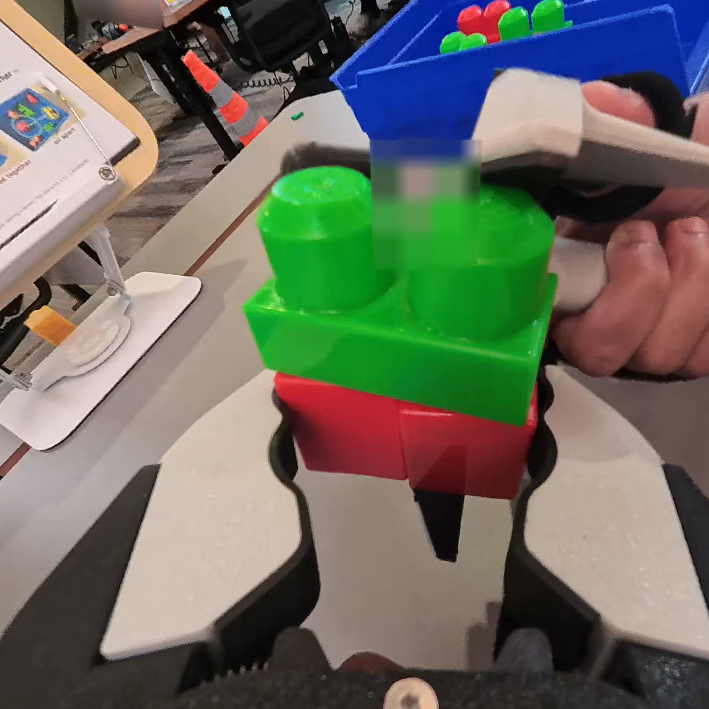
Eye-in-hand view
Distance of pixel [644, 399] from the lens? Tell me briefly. Looking through the camera, pixel [644, 399] is about 20.9 cm away.
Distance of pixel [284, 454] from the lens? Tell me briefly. Looking through the camera, pixel [284, 454] is about 9.9 cm away.
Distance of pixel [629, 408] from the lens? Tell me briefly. Looking through the camera, pixel [629, 408] is about 20.9 cm away.
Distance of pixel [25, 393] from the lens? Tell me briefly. Looking through the camera, pixel [25, 393] is about 53.6 cm away.
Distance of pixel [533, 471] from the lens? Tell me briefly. Looking through the camera, pixel [533, 471] is about 9.9 cm away.
